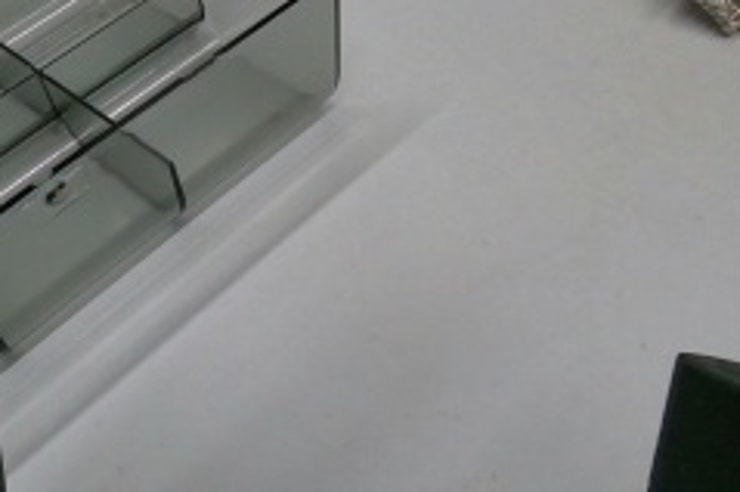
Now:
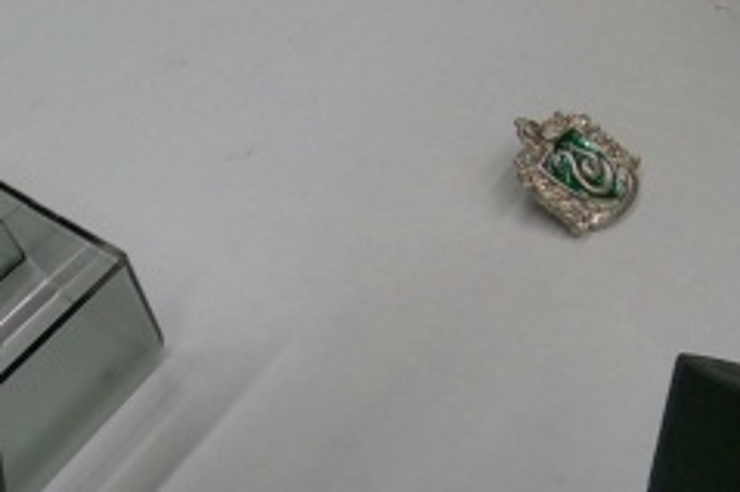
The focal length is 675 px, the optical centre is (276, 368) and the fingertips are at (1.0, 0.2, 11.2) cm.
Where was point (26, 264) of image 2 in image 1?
[197, 27]
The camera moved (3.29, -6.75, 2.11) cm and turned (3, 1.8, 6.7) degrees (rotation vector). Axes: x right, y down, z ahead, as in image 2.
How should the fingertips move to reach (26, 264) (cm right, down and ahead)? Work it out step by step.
Match in image 1: (197, 27)
Lens distortion: small
Corrected for the turn = (197, 27) rotated by (-3, -1.8, -6.7) degrees = (141, 81)
Parallax in y = 81 − 264 = -183 px
Pixels from centre = 81 − 368 = -287 px
Depth = (focal length × move down − pixels from centre × move ahead) ÷ parallax = (675 × (-6.75) − (-287) × 2.11) ÷ (-183) = (-4556.25 − (-605.57)) ÷ (-183) = -3950.68 ÷ (-183) = 21.6 cm
Right of the camera = (x − centre x) × depth ÷ focal length = (26 − 276) × 21.6 ÷ 675 = -8.0 cm
Down from the camera = (y − centre y) × depth ÷ focal length = (264 − 368) × 21.6 ÷ 675 = -3.3 cm
Offset = (right, down, depth) − fingertips = (-8.0, -3.3, 21.6) − (1.0, 0.2, 11.2) = (-9.0, -3.5, 10.4) cm
If I closed now, would that point be between the fingertips? no
